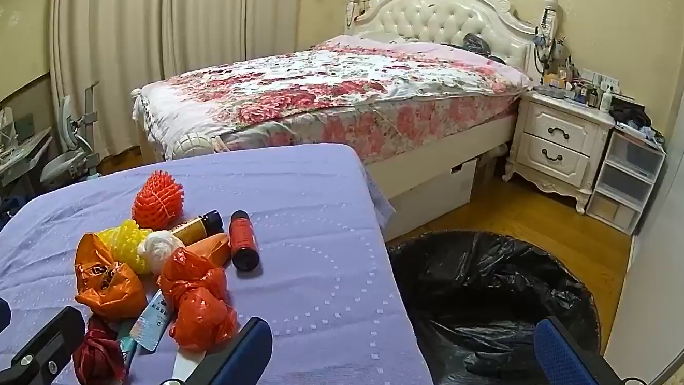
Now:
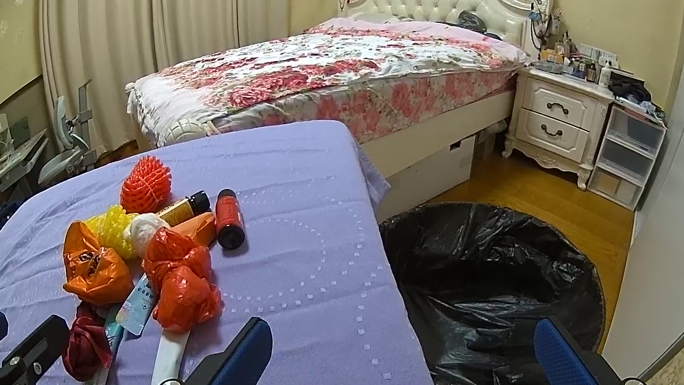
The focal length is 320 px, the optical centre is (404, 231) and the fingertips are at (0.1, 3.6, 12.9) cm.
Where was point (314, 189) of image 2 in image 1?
[326, 215]
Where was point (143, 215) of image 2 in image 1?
[157, 232]
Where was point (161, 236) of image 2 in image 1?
[179, 257]
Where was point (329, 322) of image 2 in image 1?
[344, 346]
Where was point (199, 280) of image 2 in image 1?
[217, 302]
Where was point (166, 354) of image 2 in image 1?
[182, 371]
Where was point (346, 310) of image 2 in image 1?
[360, 336]
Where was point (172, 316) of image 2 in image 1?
[191, 337]
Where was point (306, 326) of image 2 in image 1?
[321, 350]
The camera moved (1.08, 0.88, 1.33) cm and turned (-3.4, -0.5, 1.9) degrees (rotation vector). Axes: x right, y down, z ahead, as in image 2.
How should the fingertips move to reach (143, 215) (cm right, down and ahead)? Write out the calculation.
In image 1: (157, 232)
Lens distortion: too large to triangulate
Estimated depth ≈ 19.8 cm
Right of the camera ≈ -21.5 cm
Down from the camera ≈ -1.3 cm
From the fingertips = (right, down, depth) - fingertips = (-21.5, -1.3, 19.8) - (0.1, 3.6, 12.9) = (-21.6, -4.9, 6.9) cm
Between the fingers? no
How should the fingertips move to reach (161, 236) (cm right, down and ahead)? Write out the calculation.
In image 1: (179, 257)
Lens distortion: too large to triangulate
Estimated depth ≈ 17.5 cm
Right of the camera ≈ -16.8 cm
Down from the camera ≈ 0.3 cm
From the fingertips = (right, down, depth) - fingertips = (-16.8, 0.3, 17.5) - (0.1, 3.6, 12.9) = (-16.9, -3.3, 4.6) cm
Between the fingers? no
